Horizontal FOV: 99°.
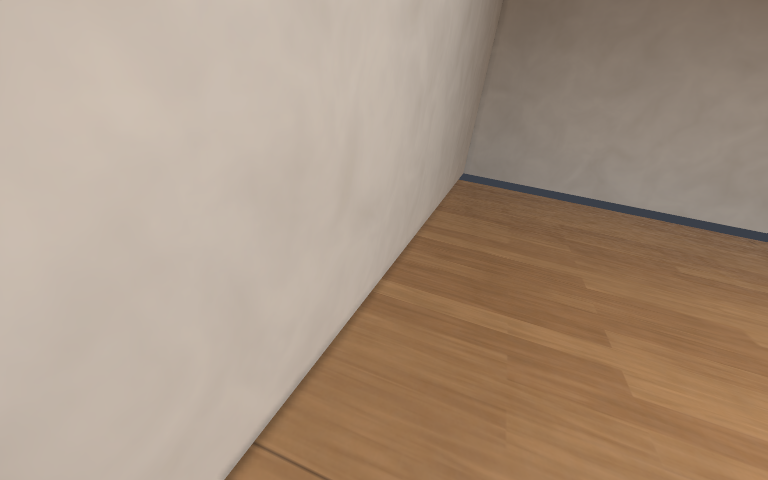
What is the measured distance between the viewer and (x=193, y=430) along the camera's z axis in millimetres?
634

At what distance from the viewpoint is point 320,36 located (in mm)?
697

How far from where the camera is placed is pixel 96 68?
1.130 feet

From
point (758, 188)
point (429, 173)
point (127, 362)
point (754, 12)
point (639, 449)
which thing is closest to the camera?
point (127, 362)

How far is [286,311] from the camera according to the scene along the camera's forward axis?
860mm

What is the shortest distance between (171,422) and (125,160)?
0.457 metres

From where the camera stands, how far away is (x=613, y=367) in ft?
4.356

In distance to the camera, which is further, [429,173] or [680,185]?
[680,185]

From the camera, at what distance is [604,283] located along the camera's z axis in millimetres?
2023

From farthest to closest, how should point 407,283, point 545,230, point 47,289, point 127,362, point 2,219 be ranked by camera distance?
point 545,230, point 407,283, point 127,362, point 47,289, point 2,219

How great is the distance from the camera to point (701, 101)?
141.06 inches

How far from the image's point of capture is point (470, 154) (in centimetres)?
458.6

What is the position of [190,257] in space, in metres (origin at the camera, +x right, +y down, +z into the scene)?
(-0.309, 0.028, 0.522)

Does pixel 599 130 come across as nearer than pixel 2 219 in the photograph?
No

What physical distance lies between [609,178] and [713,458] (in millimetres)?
3889

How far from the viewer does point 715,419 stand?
1.149m

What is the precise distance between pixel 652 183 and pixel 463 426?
4.440 metres

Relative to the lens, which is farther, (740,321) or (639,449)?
(740,321)

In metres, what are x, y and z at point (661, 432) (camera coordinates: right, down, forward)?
(0.907, 0.629, 1.069)

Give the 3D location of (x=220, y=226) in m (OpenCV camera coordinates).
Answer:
(-0.283, -0.023, 0.566)

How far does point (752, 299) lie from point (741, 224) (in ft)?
8.486

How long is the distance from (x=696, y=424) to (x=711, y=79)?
4133mm

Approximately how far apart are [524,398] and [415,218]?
130.5 cm
